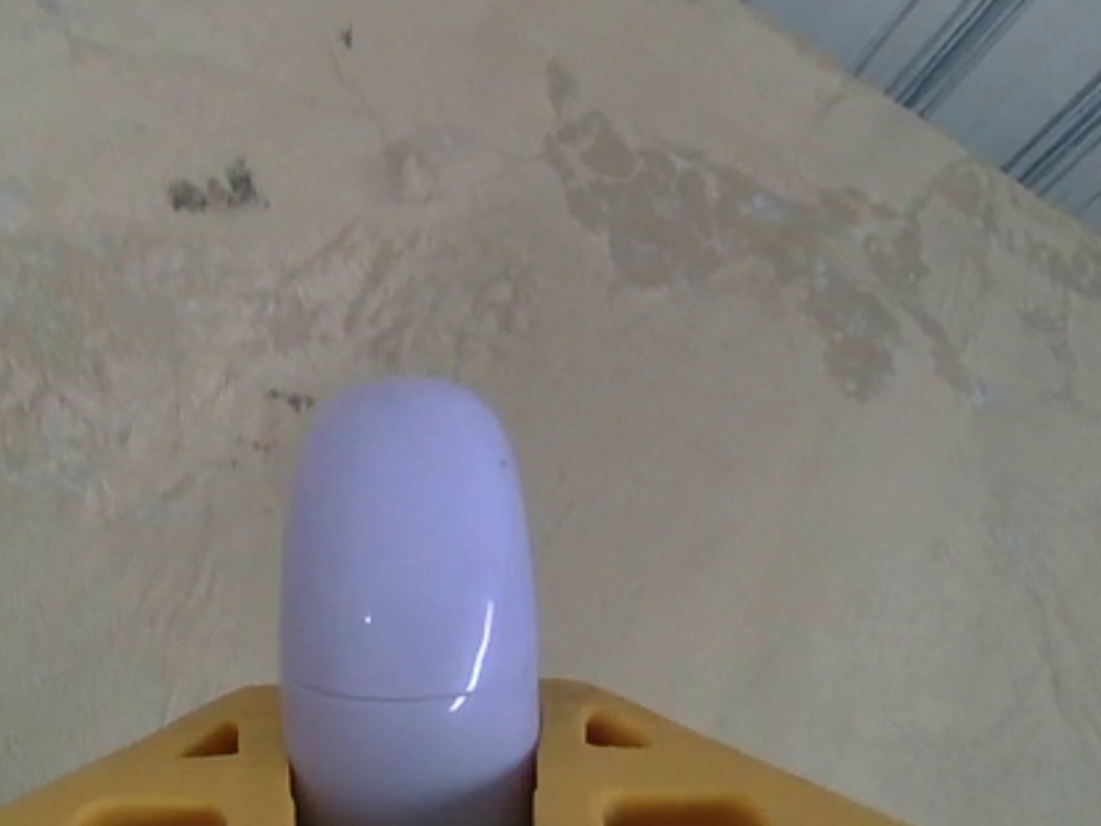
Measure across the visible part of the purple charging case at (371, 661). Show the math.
Real span ≈ 1.9 cm
Opposite edges: (281, 661), (538, 661)
Apparent span = 538 - 281 = 257 px
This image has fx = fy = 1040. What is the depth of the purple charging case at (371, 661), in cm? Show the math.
Distance from the camera = focal length · real span / apparent span = 1040 · 1.9 / 257 = 7.7 cm
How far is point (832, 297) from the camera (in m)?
0.375
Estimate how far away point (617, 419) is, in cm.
30.0
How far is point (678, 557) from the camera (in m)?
0.276
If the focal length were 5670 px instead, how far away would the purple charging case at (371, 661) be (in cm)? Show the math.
Distance from the camera = focal length · real span / apparent span = 5670 · 1.9 / 257 = 41.9 cm
